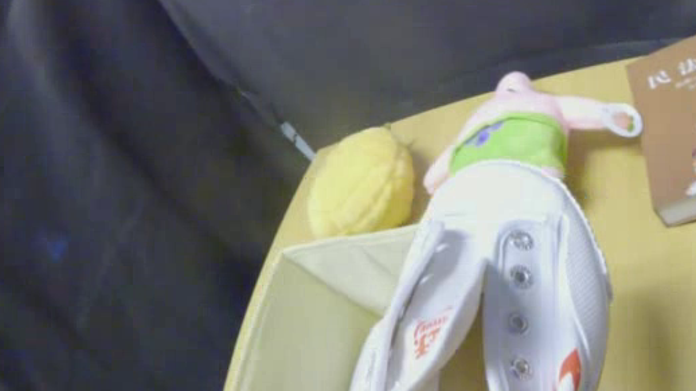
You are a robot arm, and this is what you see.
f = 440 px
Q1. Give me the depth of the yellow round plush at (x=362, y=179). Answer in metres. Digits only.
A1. 0.582

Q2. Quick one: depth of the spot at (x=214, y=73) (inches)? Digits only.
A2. 38.4

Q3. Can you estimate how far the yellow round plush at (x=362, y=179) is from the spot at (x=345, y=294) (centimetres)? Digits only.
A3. 18.7

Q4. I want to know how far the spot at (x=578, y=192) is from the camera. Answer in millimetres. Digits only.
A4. 434

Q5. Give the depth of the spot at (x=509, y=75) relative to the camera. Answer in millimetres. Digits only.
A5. 593

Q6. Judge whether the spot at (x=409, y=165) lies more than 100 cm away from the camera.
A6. No

